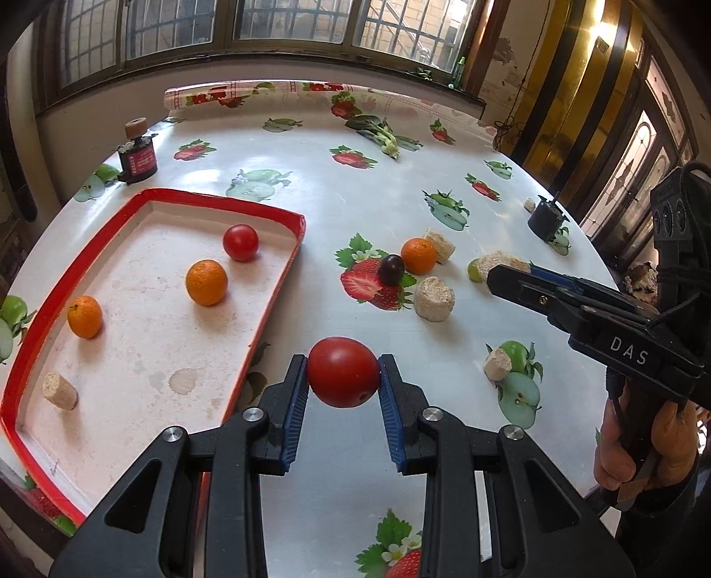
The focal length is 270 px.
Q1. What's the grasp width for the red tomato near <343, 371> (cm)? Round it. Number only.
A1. 3

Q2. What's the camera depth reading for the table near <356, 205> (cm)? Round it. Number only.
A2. 32

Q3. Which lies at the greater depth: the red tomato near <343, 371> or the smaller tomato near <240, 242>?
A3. smaller tomato

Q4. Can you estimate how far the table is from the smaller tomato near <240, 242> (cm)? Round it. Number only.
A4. 16

